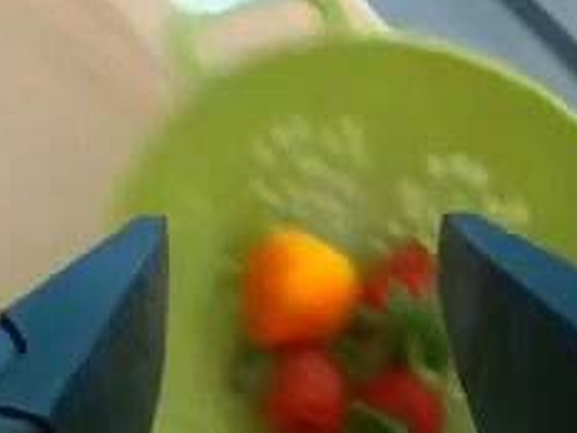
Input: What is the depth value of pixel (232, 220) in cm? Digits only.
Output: 23.7
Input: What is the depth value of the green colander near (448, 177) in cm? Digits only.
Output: 24.9
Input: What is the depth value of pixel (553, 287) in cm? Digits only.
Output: 8.6
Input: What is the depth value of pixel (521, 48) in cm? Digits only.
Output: 171.0
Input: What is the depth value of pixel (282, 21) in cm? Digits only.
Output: 30.9
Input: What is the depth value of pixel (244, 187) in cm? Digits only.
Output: 23.7
